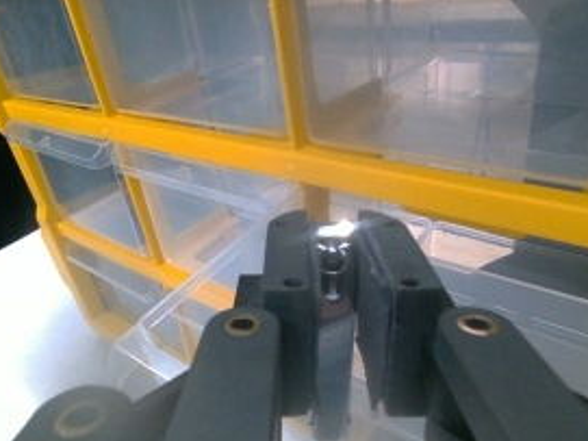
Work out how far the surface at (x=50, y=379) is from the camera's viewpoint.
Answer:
~38.2 centimetres
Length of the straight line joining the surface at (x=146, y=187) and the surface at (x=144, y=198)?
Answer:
~0.9 centimetres
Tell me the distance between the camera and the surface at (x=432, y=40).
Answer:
~13.0 centimetres
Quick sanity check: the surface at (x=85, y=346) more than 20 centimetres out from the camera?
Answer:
Yes
